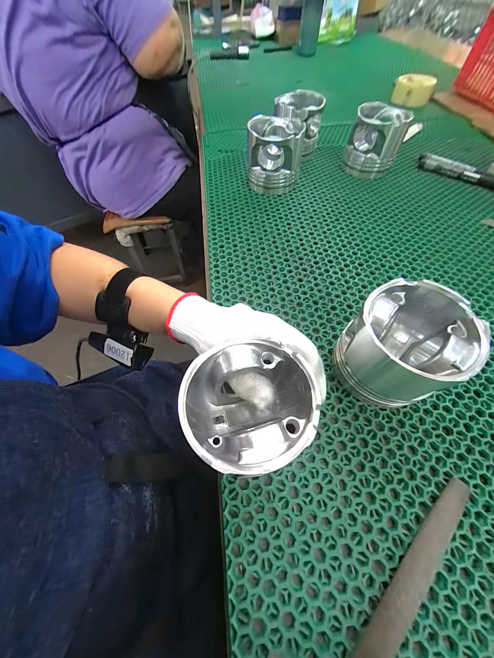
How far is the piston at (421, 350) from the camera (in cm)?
22.4
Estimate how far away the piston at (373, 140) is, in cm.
45.6
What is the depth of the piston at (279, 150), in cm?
42.5
